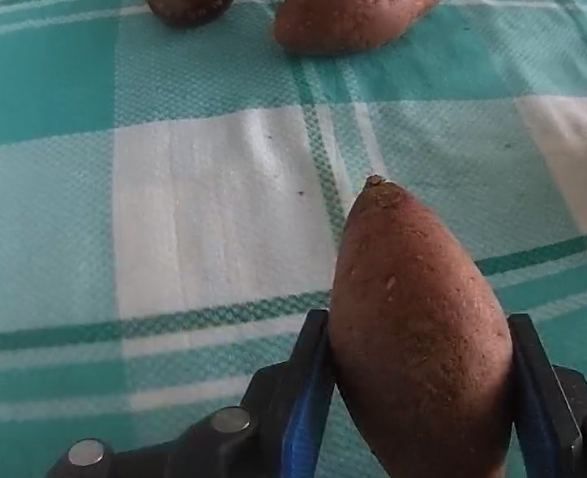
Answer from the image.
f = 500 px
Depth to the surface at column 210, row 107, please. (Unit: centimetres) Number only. 19.2
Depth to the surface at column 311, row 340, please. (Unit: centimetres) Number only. 10.5
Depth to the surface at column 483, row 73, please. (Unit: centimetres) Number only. 21.6
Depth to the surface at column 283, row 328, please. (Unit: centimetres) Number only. 15.6
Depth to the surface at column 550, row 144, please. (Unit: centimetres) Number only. 20.0
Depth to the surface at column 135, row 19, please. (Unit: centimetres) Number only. 21.2
